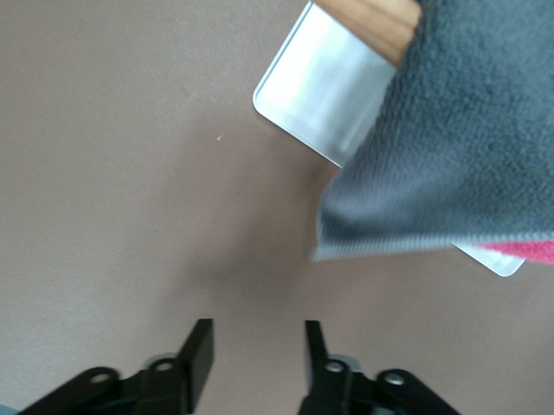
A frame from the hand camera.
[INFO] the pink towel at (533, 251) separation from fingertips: 0.13 meters.
